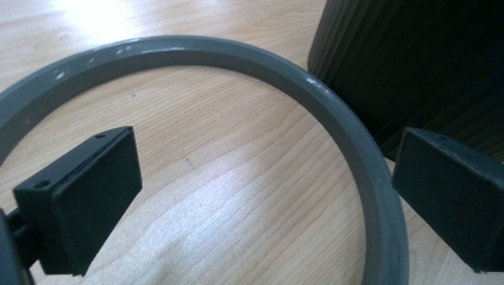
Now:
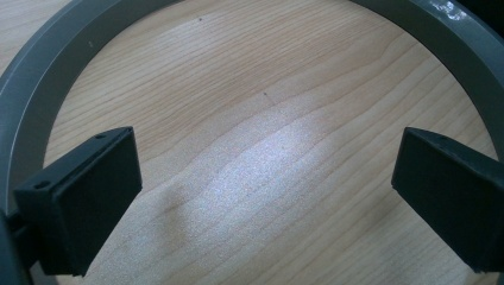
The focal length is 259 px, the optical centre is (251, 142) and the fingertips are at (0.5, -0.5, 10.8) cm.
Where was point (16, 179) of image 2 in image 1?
out of view
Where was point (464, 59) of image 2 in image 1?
[336, 127]
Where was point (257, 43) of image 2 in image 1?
[182, 115]
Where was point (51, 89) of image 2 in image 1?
out of view
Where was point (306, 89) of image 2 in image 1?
[221, 154]
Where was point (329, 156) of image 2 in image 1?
[238, 209]
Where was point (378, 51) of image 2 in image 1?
[279, 120]
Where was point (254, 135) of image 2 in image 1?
[177, 196]
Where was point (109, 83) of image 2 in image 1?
[45, 155]
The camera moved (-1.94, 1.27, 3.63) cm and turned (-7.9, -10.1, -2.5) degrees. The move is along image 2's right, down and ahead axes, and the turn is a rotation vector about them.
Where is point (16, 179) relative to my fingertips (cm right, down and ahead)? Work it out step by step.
In image 1: out of view, so can't triangulate
Estimated depth ≈ 10.5 cm
Right of the camera ≈ -9.7 cm
Down from the camera ≈ 1.5 cm
Offset = (right, down, depth) - fingertips = (-9.7, 1.5, 10.5) - (0.5, -0.5, 10.8) = (-10.2, 2.0, -0.3) cm
Between the fingers? no
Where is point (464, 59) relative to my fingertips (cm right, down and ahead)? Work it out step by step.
In image 1: (336, 127)
Lens distortion: small
Corrected for the turn = (336, 127) rotated by (7.9, 10.1, 2.5) degrees = (394, 93)
Shift in x = 394 - 464 = -70 px
Pixels from centre = 394 - 251 = 143 px
Depth = (focal length × move right - pixels from centre × move ahead) / shift = (259 × (-1.94) - 143 × 3.63) / (-70) = (-502.46 - 519.09) / (-70) = -1021.55 / (-70) = 14.6 cm
Right of the camera = (x - centre x) × depth / focal length = (464 - 251) × 14.6 / 259 = 12.0 cm
Down from the camera = (y - centre y) × depth / focal length = (59 - 142) × 14.6 / 259 = -4.7 cm
Offset = (right, down, depth) - fingertips = (12.0, -4.7, 14.6) - (0.5, -0.5, 10.8) = (11.5, -4.2, 3.8) cm
Between the fingers? no
